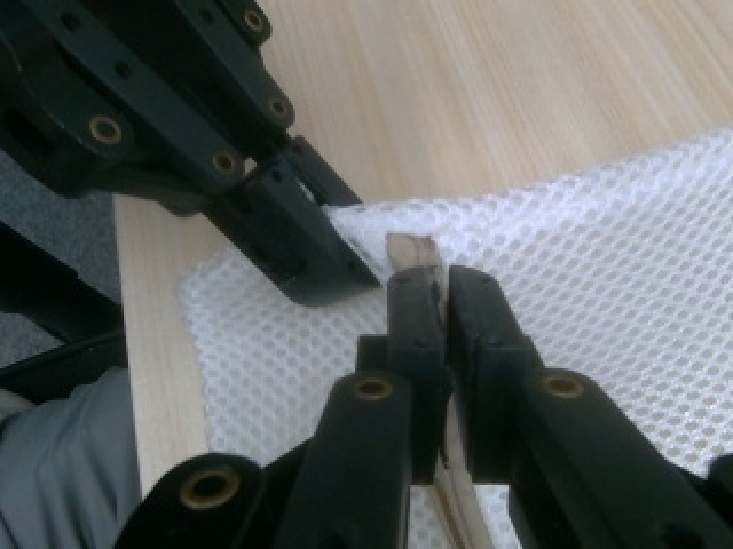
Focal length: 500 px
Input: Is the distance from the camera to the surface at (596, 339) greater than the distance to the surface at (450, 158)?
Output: No
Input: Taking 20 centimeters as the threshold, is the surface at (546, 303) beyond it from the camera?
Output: No
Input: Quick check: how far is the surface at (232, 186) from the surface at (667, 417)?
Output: Around 12.4 centimeters.
